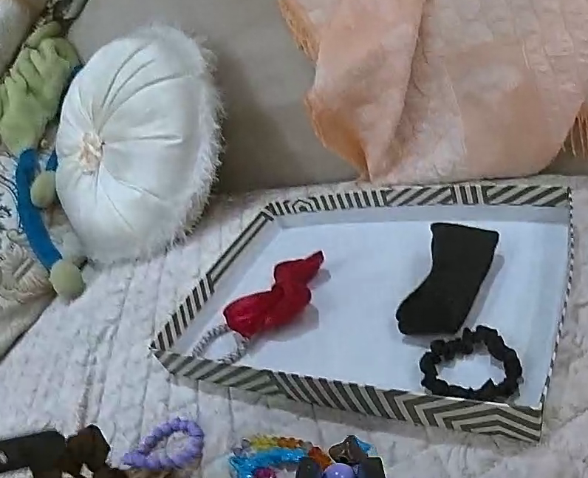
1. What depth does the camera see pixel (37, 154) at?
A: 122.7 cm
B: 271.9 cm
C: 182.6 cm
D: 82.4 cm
D
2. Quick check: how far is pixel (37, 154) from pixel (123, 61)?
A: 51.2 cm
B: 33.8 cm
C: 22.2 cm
B
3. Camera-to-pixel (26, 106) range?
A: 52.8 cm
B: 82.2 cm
B
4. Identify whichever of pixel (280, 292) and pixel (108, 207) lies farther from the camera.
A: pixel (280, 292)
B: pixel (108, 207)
B
